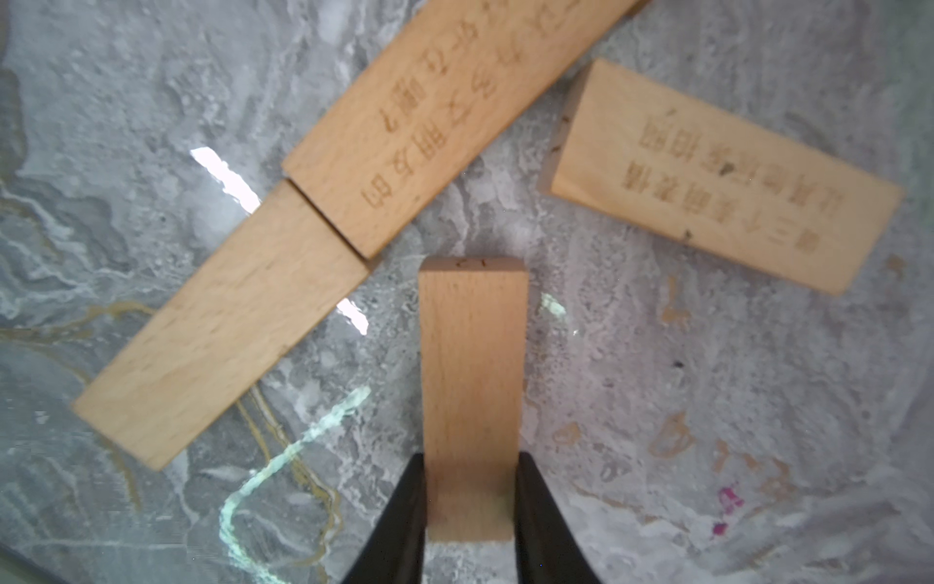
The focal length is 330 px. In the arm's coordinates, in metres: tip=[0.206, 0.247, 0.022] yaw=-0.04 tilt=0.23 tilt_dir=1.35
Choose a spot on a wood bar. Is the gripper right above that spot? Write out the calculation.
Wood bar: at (473, 395)
Going straight down, the gripper lands at: (468, 473)
Offset right in the picture ≈ 0.001 m
Offset up in the picture ≈ 0.029 m
Picture right, in the arm's axes = (cos(yaw), sin(yaw)) = (cos(-0.04), sin(-0.04)) = (0.999, -0.040)
Picture up, in the arm's axes = (-sin(yaw), cos(yaw)) = (0.040, 0.999)
Move = offset right × picture right + offset up × picture up = 0.001 × (0.999, -0.040) + 0.029 × (0.040, 0.999) = (0.002, 0.029) m
Target = tip + move = (0.206, 0.247) + (0.002, 0.029) = (0.208, 0.276) m
Length of the move = √(0.002² + 0.029²) = 0.029 m
Lined up (within 0.02 m)? 0.029 ≥ 0.02, so no
